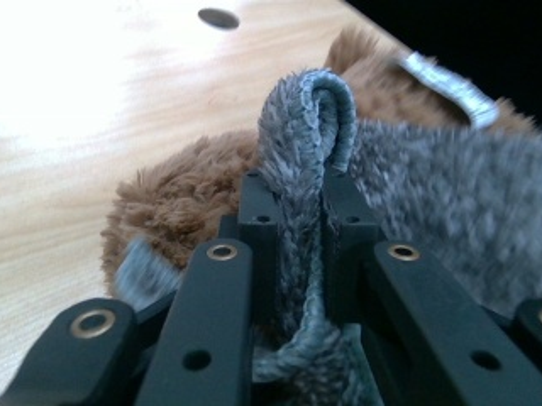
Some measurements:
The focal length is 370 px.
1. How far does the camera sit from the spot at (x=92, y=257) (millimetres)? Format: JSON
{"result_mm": 210}
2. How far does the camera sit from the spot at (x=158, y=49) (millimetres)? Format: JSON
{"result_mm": 359}
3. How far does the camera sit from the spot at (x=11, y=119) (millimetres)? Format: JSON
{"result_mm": 256}
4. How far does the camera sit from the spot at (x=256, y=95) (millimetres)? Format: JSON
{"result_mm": 357}
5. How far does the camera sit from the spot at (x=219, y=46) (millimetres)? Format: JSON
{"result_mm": 395}
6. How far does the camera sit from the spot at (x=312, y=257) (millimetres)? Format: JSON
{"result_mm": 96}
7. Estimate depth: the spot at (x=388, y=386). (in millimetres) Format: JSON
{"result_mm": 68}
